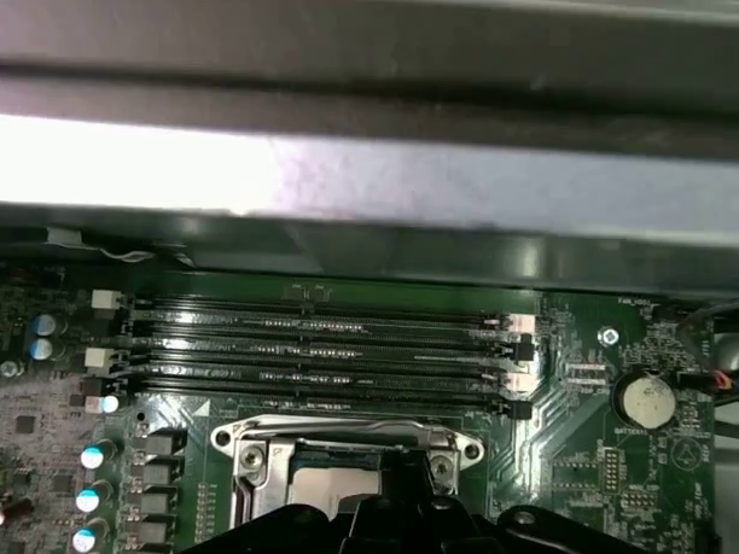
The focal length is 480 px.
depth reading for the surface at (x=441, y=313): 18.4 cm
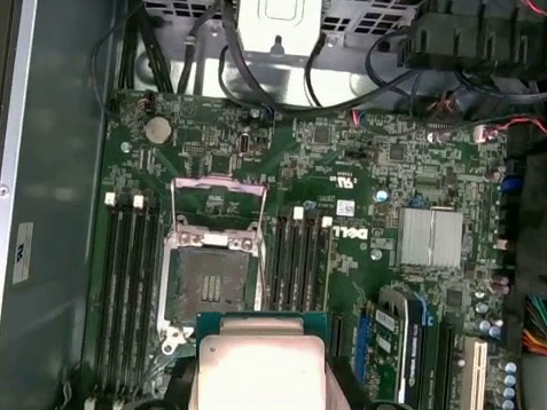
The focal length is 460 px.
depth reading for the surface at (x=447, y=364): 34.4 cm
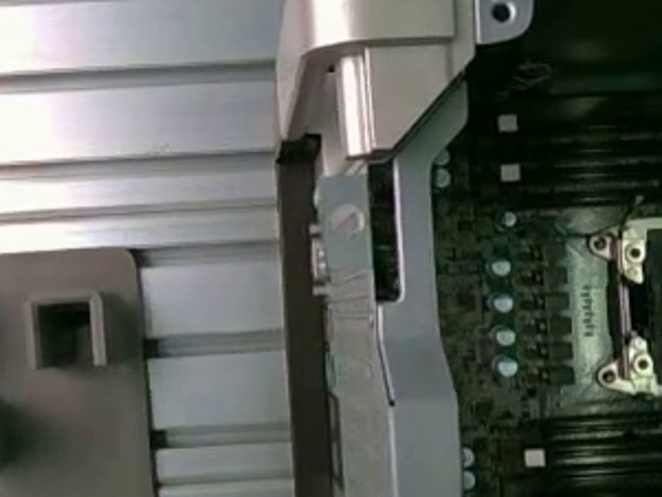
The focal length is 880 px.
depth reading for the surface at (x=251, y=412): 37.5 cm
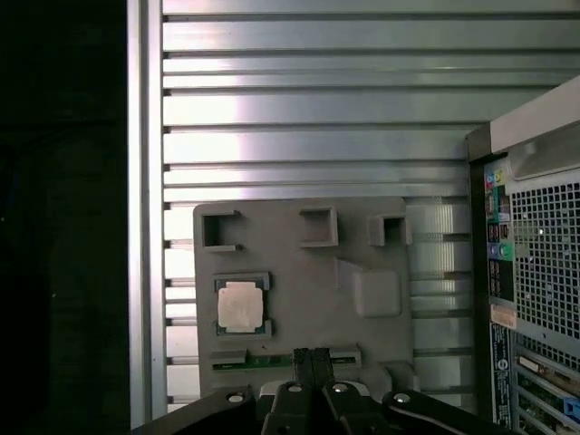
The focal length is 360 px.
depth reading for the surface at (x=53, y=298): 118.9 cm
